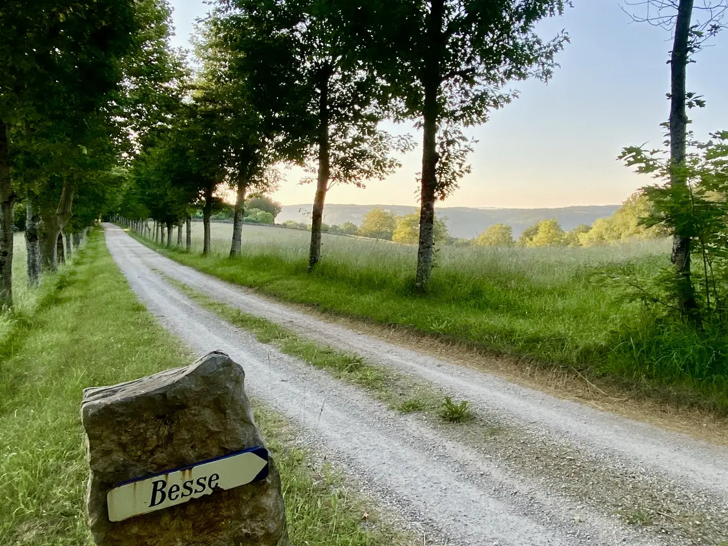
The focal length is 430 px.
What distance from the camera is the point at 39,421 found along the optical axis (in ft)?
13.8

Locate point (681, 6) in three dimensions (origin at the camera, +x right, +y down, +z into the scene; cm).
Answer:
(464, -389, 635)

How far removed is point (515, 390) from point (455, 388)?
78 cm

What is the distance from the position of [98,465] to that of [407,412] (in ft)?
11.7

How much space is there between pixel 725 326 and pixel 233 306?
395 inches

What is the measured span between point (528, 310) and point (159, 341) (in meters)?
6.85

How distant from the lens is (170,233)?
121 ft

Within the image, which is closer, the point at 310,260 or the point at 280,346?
the point at 280,346

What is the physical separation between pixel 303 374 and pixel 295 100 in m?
10.7

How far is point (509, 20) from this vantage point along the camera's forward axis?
385 inches

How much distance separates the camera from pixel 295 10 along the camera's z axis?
13.8m

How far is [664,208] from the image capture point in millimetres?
5996

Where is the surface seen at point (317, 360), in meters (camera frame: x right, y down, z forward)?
(-0.74, 1.37, 6.80)

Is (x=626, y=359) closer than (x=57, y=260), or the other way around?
(x=626, y=359)

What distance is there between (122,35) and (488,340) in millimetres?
7106

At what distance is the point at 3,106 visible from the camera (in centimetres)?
639

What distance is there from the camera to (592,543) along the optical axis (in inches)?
111

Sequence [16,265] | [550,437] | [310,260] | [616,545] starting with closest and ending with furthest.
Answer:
[616,545] → [550,437] → [310,260] → [16,265]

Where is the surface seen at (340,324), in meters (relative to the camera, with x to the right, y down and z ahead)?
(-0.53, 1.14, 9.64)

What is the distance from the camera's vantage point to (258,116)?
15.4 m

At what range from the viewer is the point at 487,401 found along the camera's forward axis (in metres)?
5.27

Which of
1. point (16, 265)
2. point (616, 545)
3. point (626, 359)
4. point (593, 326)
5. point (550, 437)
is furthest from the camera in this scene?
point (16, 265)
